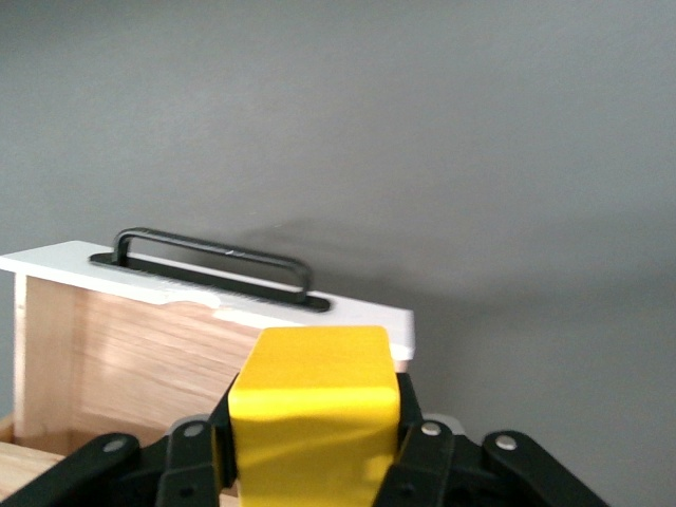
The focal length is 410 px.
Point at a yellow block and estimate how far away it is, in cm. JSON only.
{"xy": [313, 400], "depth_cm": 12.0}
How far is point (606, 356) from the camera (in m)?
0.447
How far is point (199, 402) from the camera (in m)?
0.384
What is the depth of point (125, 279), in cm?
30.6
